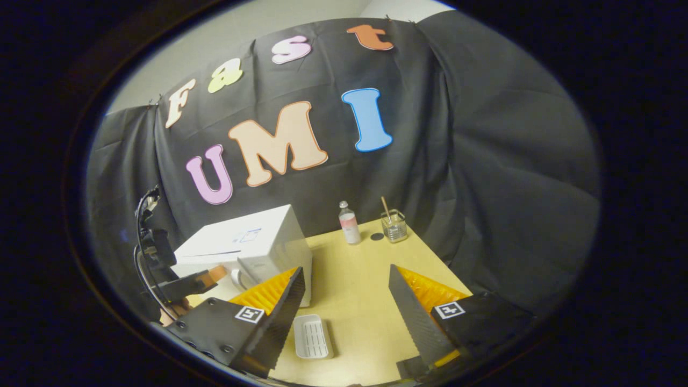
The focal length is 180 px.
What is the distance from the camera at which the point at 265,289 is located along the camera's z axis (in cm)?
9.4

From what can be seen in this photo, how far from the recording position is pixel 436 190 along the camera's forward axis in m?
0.75

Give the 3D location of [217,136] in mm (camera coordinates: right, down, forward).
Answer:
(-583, -322, 583)

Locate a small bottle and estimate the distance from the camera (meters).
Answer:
[350,222], 0.610 meters

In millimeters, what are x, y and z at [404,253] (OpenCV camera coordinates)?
(193, 201, 504)

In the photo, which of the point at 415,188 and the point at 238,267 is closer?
the point at 238,267

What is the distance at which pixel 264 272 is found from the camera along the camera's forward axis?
0.29m

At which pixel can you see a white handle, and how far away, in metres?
[236, 279], 0.271 metres

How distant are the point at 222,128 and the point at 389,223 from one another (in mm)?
850

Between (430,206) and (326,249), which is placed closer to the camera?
(326,249)

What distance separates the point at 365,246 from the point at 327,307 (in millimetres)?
293

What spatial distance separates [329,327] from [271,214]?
1.324ft

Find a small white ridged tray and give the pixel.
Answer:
(313, 336)

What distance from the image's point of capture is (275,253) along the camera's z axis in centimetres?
31.5

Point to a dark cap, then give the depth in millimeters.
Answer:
[377, 236], 648 millimeters

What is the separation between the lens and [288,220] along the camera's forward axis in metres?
0.49

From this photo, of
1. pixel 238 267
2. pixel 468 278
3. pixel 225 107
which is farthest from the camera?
pixel 468 278

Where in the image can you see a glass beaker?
(395,225)

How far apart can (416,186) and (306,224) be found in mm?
538

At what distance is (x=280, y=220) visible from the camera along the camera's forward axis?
437 millimetres

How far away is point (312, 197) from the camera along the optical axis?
714 millimetres

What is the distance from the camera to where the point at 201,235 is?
453 millimetres
